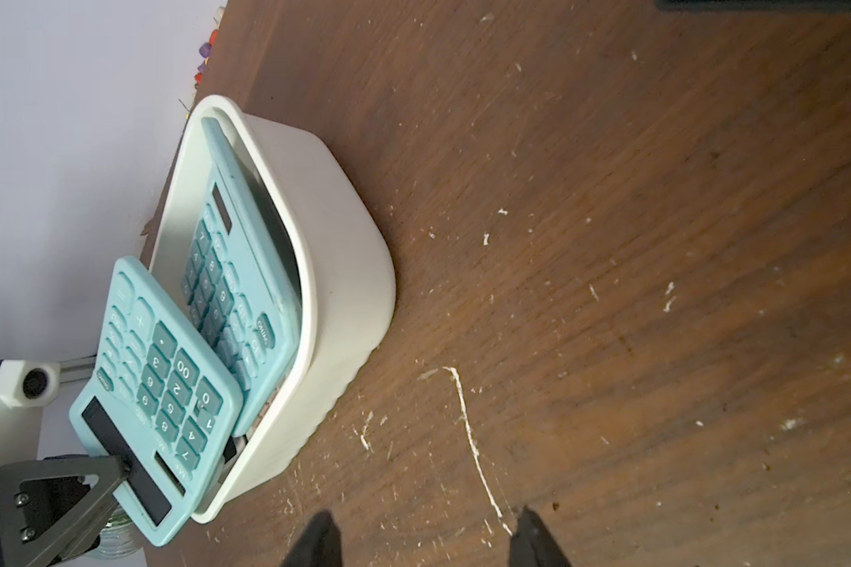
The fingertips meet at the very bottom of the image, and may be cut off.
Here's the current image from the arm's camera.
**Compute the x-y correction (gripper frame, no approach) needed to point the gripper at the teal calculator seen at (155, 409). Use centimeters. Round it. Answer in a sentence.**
Aligning the claw with the teal calculator seen at (155, 409) in gripper coordinates takes 16 centimeters left and 10 centimeters down.

